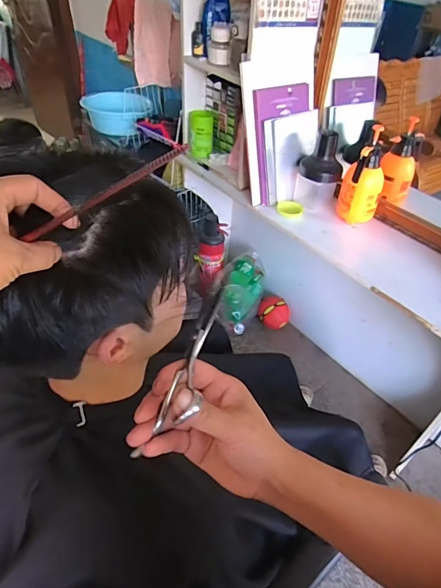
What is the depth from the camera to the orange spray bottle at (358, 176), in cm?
129.0
